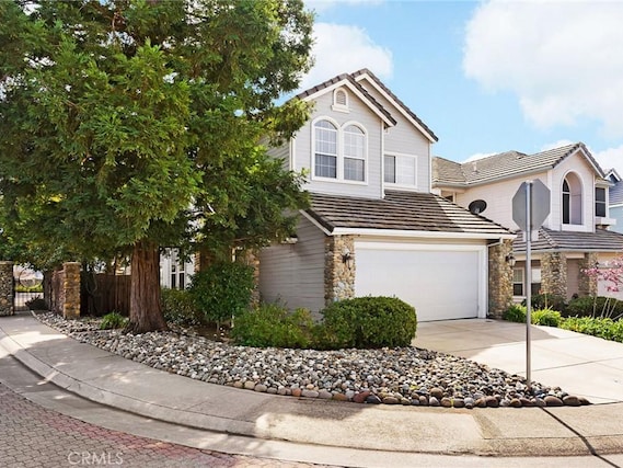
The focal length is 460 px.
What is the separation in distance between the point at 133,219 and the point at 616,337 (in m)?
10.8

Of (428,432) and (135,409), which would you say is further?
(135,409)

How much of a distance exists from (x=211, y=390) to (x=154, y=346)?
10.1ft

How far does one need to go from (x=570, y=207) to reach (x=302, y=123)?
1463 centimetres

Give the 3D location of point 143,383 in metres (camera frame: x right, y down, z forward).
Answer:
(-2.59, 2.30, 7.17)

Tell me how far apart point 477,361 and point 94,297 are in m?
13.5

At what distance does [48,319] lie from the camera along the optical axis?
15.2 meters

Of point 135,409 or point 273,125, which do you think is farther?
point 273,125

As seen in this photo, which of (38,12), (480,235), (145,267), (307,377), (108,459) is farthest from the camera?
(480,235)

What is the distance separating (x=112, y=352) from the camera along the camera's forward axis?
9.50m

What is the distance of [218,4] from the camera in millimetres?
8914

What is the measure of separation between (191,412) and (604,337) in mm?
9831

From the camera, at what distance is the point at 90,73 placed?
7.39m

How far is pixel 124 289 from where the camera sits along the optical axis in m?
15.4

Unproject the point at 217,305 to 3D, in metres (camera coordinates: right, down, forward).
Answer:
(-2.33, 1.76, 11.46)

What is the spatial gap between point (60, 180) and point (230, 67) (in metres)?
4.03

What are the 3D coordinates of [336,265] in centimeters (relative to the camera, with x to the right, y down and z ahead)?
(67, 84, 1220)

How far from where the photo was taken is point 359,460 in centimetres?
457

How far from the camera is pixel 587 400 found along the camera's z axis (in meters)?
6.33

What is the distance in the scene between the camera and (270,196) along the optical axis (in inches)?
436

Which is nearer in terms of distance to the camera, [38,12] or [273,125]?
[38,12]

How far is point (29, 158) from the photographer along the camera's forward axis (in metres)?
8.80

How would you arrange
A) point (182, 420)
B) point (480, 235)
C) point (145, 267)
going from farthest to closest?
point (480, 235)
point (145, 267)
point (182, 420)
